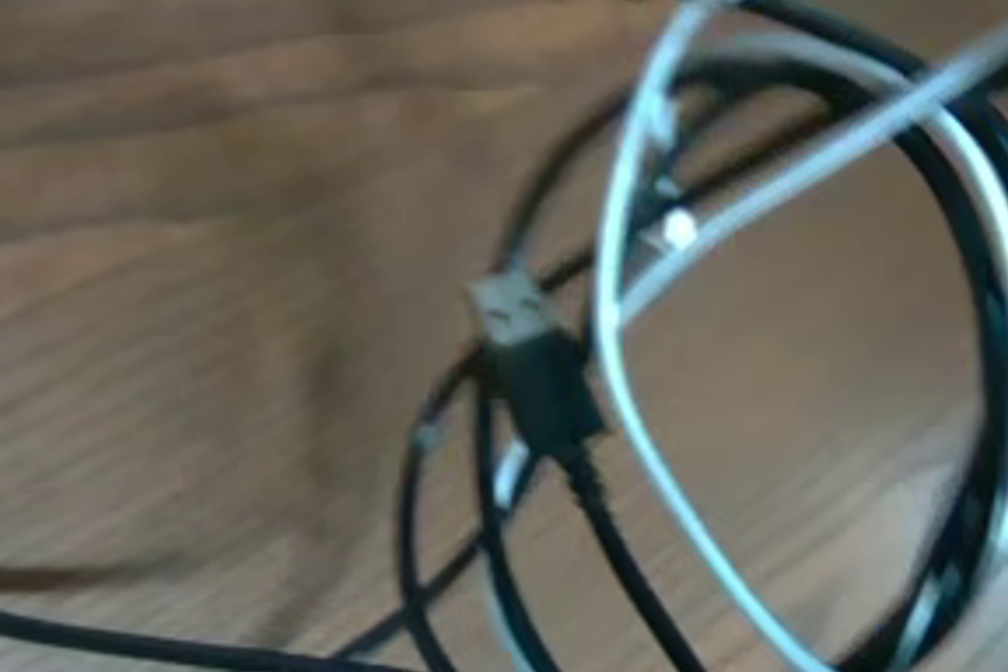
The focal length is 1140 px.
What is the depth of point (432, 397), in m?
0.284
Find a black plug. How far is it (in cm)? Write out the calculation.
Pixel: (533, 355)
Edge pixels: (486, 280), (583, 451)
Span in the image = √((583 − 486)² + (451 − 280)²) = 197 px
Real span ≈ 3.5 cm
Depth = focal length × real span ÷ span in the image = 1140 × 3.5 ÷ 197 = 20.3 cm
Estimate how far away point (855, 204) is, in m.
0.400
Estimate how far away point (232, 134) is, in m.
0.256
